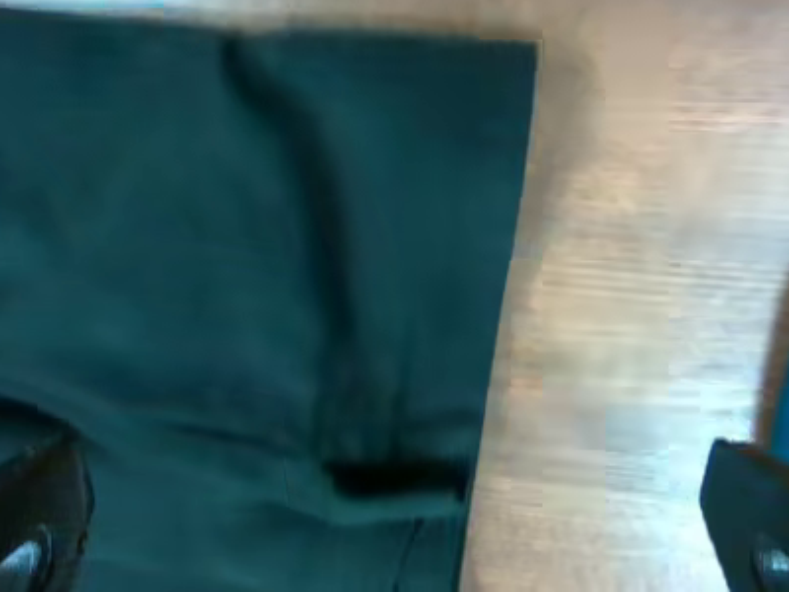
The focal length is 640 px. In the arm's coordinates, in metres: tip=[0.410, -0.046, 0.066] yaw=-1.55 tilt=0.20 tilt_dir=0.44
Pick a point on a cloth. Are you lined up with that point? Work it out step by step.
Cloth: at (150, 225)
Where the gripper would land: (434, 297)
Gap right in the picture ≈ -0.078 m
Gap up in the picture ≈ 0.017 m
Picture right, in the arm's axes = (cos(yaw), sin(yaw)) = (cos(-1.55), sin(-1.55)) = (0.021, -1.000)
Picture up, in the arm's axes = (-sin(yaw), cos(yaw)) = (1.000, 0.021)
Move = gap right × picture right + gap up × picture up = -0.078 × (0.021, -1.000) + 0.017 × (1.000, 0.021) = (0.015, 0.078) m
Goal = tip + move = (0.410, -0.046) + (0.015, 0.078) = (0.425, 0.032) m
Length of the move = √(0.015² + 0.078²) = 0.079 m
Lined up (within 0.02 m)? 0.079 ≥ 0.02, so no
